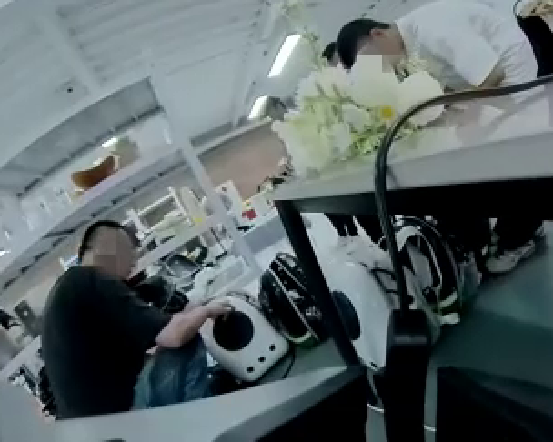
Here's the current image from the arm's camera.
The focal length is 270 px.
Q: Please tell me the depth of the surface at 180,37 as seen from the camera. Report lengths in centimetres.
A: 291.5
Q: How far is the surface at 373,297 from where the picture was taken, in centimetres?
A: 77.1
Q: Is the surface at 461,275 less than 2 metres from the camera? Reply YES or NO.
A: YES
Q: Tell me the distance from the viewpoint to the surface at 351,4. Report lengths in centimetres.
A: 336.0
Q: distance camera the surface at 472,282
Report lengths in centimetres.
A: 82.2
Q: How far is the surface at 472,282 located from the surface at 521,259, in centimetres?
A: 32.1
